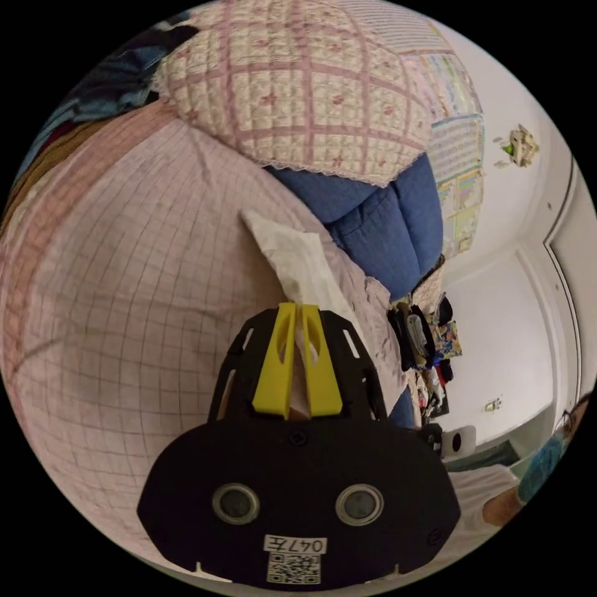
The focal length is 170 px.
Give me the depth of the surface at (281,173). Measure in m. roughly 0.529 m
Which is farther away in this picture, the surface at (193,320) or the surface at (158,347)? the surface at (193,320)
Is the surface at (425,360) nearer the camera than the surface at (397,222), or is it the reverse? the surface at (397,222)
